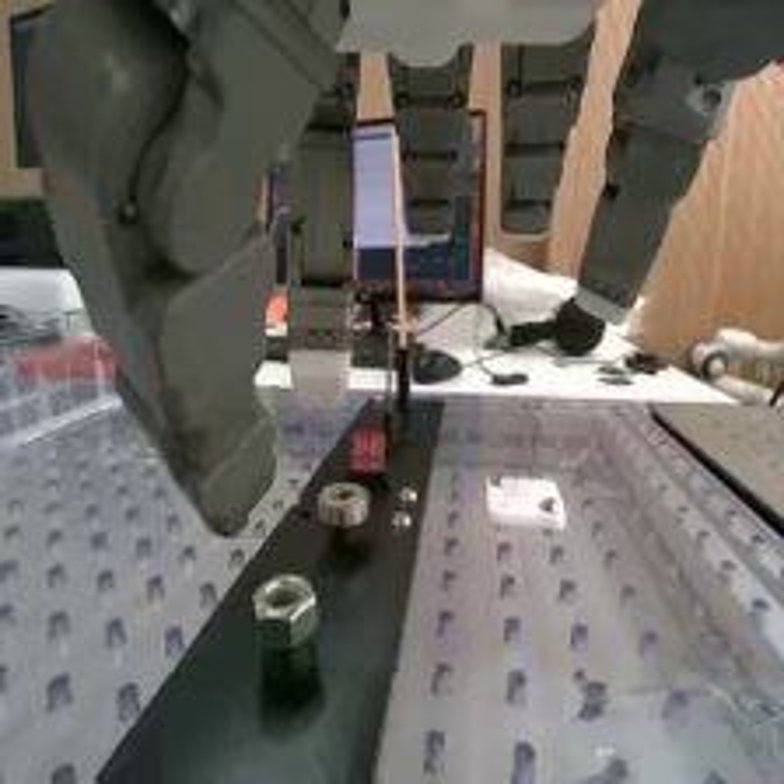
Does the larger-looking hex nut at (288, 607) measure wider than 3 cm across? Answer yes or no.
no

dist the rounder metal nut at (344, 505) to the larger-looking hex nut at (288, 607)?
Just about 6.3 cm.

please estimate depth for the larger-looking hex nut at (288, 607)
Around 14.8 cm.

